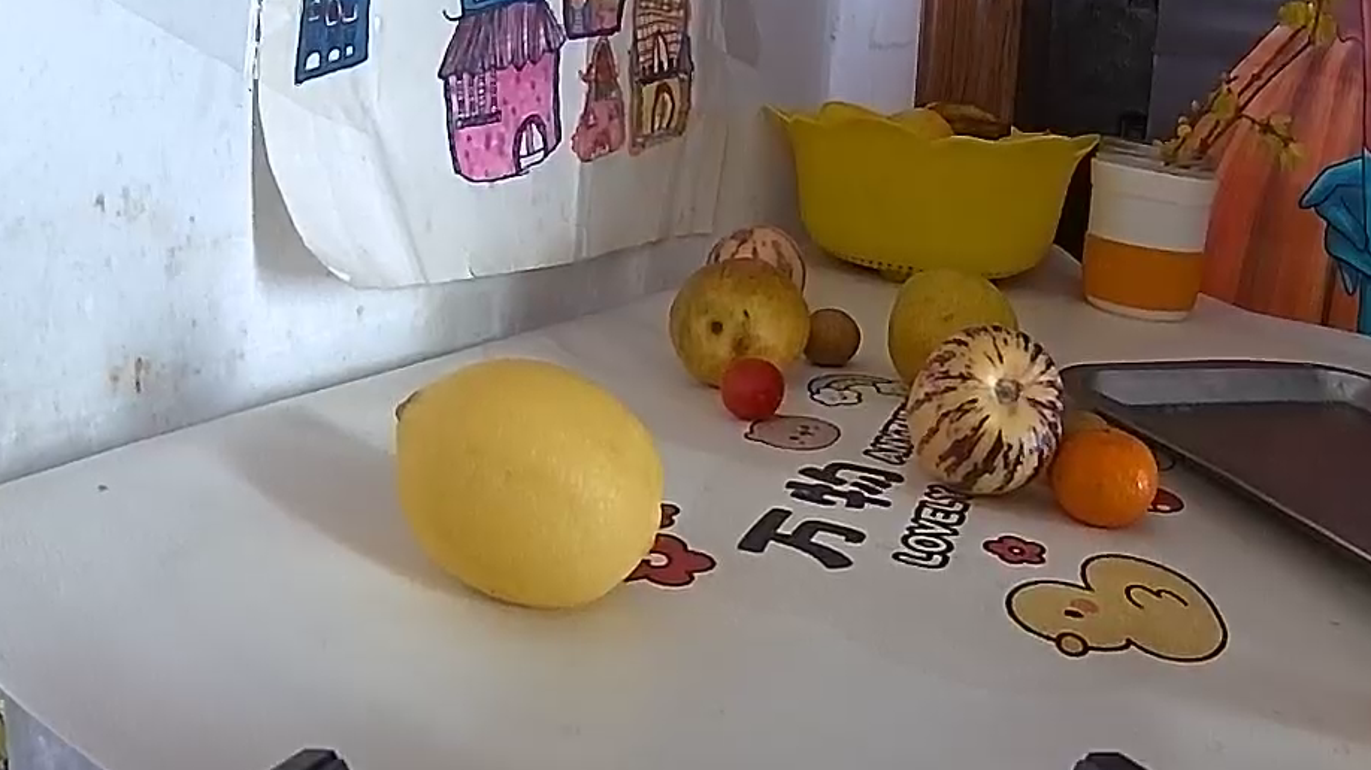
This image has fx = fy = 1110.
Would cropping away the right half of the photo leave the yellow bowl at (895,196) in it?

no

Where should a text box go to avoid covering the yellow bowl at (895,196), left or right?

left

